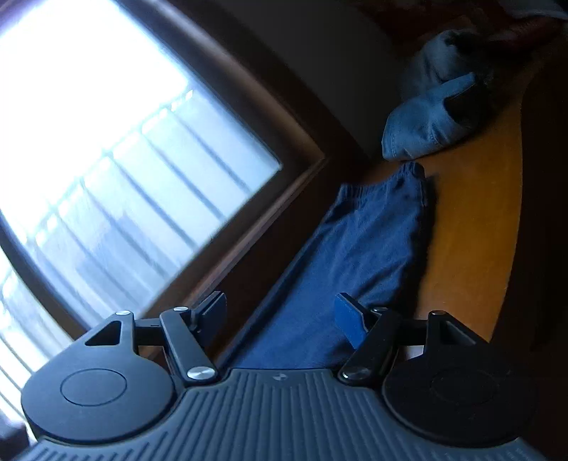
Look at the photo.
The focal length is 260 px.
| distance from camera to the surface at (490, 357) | 0.056 meters |
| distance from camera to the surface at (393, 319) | 0.085 meters |
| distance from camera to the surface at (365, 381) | 0.058 meters |
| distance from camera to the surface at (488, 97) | 0.248 meters |
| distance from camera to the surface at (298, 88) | 0.499 meters |
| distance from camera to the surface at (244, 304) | 0.423 meters |
